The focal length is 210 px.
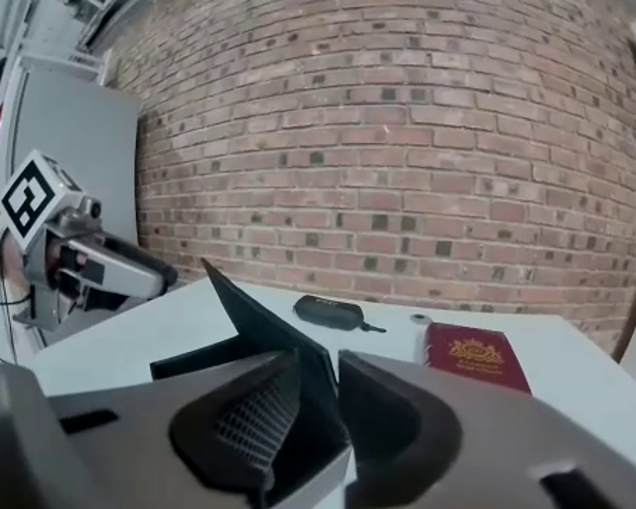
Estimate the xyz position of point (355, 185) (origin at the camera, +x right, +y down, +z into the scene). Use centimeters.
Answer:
(10.1, -18.7, 55.0)

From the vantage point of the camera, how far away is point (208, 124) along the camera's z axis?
0.629 meters

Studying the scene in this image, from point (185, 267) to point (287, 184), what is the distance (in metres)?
0.568

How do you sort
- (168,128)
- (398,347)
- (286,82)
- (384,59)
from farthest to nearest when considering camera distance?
(168,128), (286,82), (384,59), (398,347)

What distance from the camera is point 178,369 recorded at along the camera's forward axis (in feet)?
0.658

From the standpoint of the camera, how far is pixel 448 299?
54.3 centimetres

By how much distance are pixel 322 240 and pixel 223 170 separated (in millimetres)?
417

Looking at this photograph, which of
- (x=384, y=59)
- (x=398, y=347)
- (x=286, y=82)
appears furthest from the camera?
(x=286, y=82)

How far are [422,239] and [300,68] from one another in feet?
2.033

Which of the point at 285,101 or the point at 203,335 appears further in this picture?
the point at 285,101

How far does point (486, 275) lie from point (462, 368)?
0.365 meters

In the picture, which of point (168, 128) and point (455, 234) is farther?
point (168, 128)

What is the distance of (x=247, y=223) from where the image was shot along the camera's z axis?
66.8 centimetres

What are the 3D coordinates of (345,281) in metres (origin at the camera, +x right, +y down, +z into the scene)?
(0.081, 0.079, 0.618)

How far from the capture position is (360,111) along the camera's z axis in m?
0.497

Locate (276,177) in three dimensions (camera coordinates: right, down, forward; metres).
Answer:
(-0.125, -0.232, 0.605)

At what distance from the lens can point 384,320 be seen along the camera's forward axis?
49.8cm

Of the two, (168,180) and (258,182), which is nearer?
(258,182)

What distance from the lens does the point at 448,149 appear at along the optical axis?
458mm

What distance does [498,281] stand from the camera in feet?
1.610

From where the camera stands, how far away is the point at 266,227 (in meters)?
0.652

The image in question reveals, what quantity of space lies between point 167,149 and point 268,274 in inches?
26.52

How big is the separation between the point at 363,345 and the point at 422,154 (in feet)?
1.589
